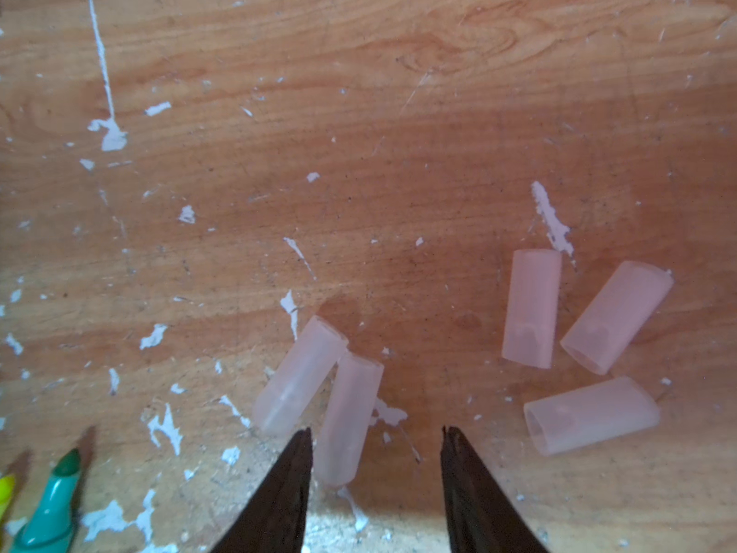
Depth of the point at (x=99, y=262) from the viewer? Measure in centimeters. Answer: 12.4 cm
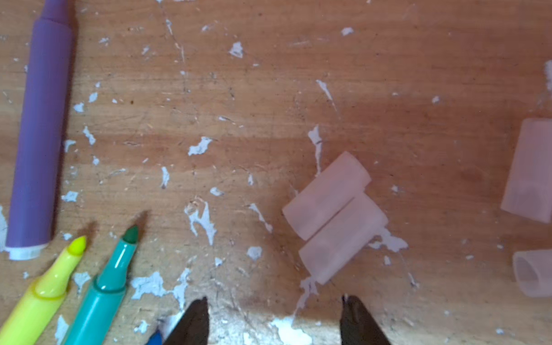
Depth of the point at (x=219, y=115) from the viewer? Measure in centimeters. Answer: 13.8 cm
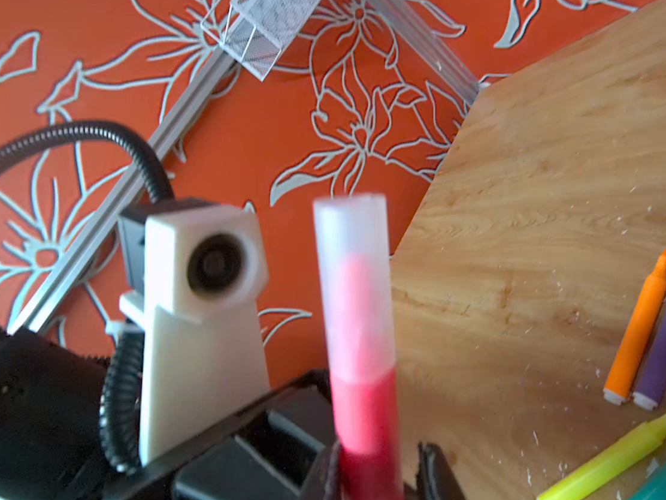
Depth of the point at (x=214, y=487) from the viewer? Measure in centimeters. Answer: 13.3 cm
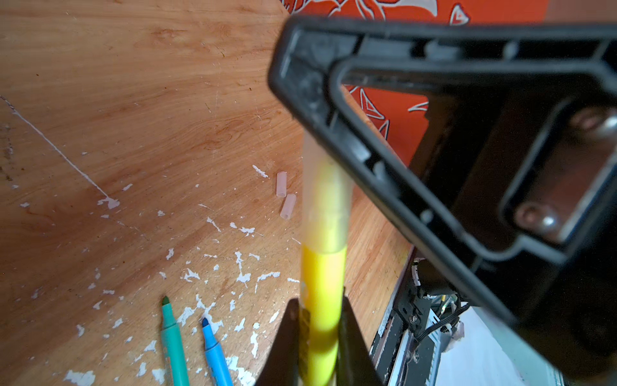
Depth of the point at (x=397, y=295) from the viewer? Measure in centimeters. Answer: 38.3 cm
